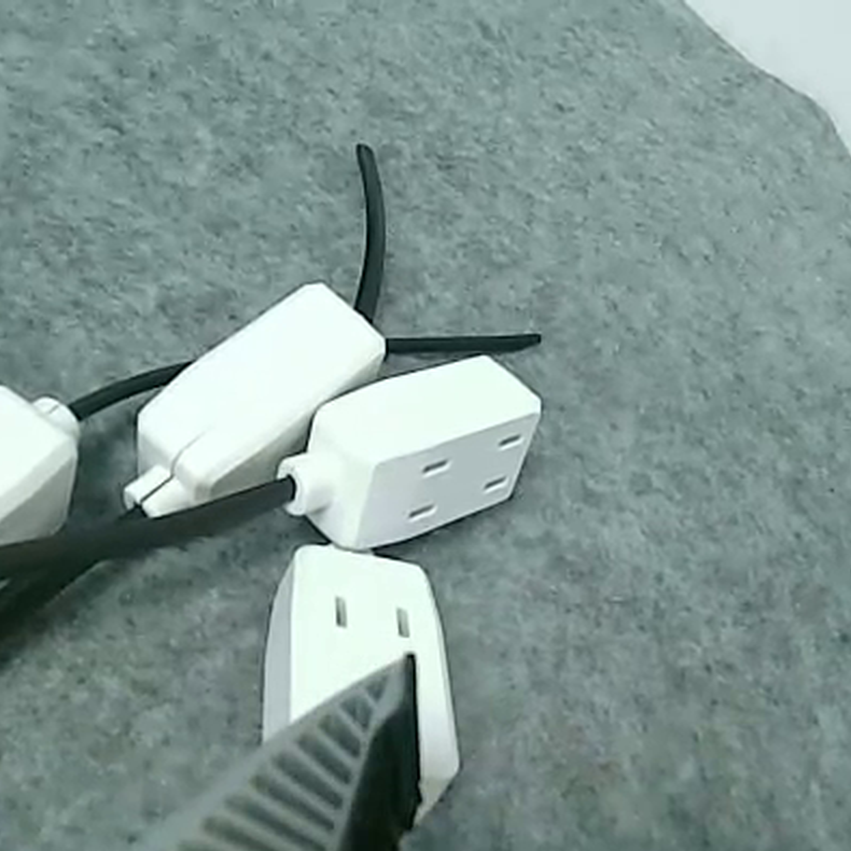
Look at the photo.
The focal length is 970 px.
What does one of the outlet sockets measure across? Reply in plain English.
Approximately 3.2 cm.

